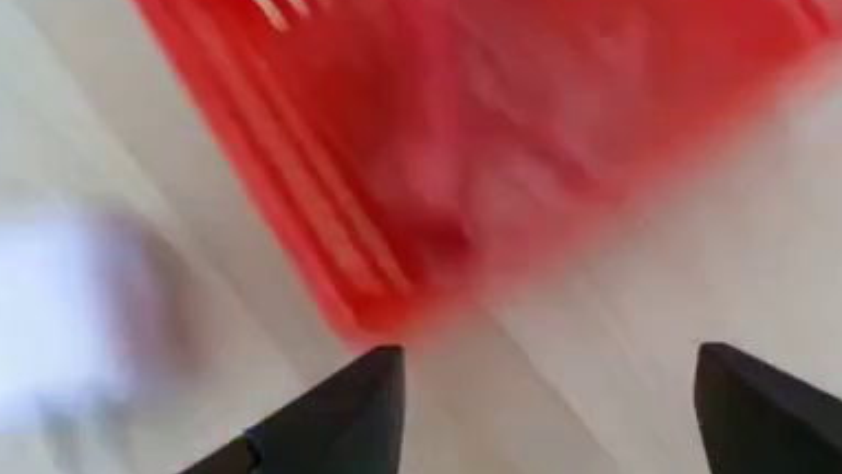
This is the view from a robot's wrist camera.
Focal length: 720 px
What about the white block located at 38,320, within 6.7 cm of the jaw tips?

no

